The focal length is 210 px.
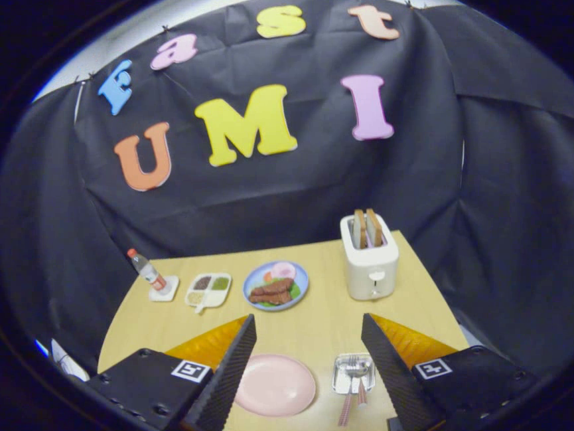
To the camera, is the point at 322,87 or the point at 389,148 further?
the point at 389,148

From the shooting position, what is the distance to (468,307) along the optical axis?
742 millimetres

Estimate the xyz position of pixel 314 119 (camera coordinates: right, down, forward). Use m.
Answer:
(0.089, -0.409, 0.711)

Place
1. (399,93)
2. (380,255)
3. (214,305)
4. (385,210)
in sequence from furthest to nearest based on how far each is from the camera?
(385,210), (399,93), (214,305), (380,255)

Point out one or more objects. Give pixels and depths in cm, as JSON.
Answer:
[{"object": "tabletop", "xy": [314, 322], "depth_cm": 47.8}]

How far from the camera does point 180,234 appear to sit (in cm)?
89.5

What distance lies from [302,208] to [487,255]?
0.875 m

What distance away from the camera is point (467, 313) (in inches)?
29.18

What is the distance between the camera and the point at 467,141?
0.605m

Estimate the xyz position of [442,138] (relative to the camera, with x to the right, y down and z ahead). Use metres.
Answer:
(0.632, -0.388, 0.662)

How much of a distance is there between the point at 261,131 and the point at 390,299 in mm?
767

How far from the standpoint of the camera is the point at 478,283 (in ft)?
2.191

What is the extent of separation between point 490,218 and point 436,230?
324 mm

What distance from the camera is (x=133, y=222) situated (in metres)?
0.862

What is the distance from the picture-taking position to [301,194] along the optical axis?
0.819 metres

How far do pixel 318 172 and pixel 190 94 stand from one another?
0.651 m

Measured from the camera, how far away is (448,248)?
90.1cm
